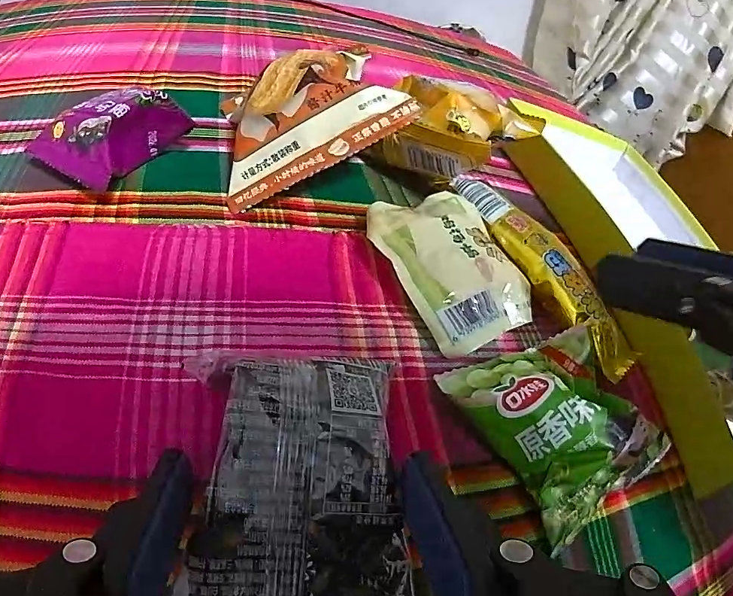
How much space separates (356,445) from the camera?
0.115 metres

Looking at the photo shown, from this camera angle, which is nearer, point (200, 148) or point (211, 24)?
point (200, 148)

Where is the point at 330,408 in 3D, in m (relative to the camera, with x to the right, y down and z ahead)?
(-0.009, 0.029, 0.119)

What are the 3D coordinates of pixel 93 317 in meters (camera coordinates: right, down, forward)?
(-0.091, 0.005, 0.137)

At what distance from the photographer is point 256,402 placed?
0.115 metres

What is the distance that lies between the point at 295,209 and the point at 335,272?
4.0 cm

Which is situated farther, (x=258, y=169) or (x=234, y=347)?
(x=258, y=169)

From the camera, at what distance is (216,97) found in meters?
0.259

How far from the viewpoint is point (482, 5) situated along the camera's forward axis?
0.741 metres

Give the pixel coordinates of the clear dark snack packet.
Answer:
(296, 500)

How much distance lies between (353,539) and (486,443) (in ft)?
0.221

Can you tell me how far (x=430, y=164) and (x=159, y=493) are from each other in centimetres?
18.1

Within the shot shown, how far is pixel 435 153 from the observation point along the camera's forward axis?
0.673 feet

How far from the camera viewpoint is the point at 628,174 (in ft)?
1.188

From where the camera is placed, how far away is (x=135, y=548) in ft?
0.219

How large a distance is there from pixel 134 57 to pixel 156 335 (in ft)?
0.854

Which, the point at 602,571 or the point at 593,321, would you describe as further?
the point at 593,321

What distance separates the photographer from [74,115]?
165 millimetres
